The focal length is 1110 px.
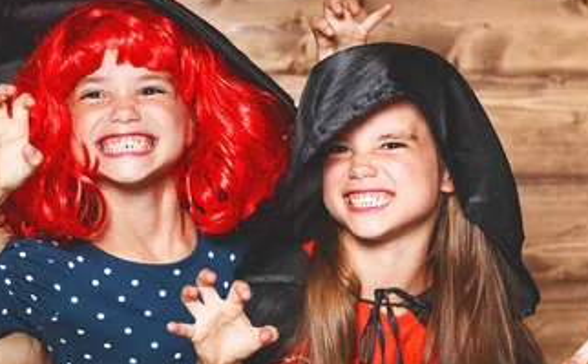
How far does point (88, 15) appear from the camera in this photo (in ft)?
5.12

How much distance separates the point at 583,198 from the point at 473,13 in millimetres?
428

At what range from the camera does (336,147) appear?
4.98ft

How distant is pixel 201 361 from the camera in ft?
4.47

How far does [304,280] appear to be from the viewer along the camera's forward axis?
1.54m

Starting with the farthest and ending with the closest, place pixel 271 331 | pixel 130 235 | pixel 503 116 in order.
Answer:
pixel 503 116
pixel 130 235
pixel 271 331

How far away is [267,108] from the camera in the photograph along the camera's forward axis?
1697mm

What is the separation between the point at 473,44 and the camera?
2.19 metres

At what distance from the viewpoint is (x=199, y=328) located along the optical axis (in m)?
1.33

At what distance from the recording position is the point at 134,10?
61.9 inches

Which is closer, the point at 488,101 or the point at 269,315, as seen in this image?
the point at 269,315

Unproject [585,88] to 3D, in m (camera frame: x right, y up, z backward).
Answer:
(0.58, 0.19, -2.20)

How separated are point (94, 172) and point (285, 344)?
14.2 inches

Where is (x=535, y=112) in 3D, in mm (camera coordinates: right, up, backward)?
(481, 138, -2194)

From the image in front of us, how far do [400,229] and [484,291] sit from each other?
0.48 feet

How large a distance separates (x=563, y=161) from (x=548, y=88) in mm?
148

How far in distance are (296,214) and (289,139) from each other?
6.8 inches

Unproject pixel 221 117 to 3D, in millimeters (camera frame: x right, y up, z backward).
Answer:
(-106, 94, -1646)

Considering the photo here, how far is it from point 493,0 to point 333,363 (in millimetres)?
996

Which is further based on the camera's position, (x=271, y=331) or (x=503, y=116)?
(x=503, y=116)

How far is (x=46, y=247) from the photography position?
1554 mm

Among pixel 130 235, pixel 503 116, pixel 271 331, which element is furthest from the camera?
pixel 503 116
